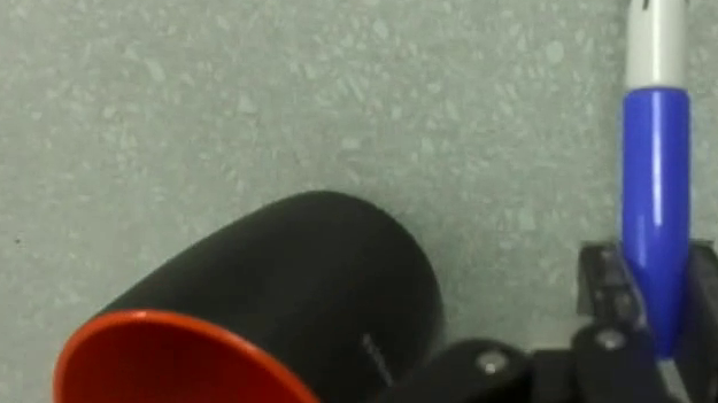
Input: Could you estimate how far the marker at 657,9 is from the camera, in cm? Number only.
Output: 16.2
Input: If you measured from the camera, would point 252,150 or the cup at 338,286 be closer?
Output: cup at 338,286
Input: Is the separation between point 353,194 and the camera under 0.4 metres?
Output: yes
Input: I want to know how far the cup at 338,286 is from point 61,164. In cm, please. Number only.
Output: 14.8
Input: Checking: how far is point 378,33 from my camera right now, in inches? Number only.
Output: 9.7
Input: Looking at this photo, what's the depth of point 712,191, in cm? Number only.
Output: 22.1
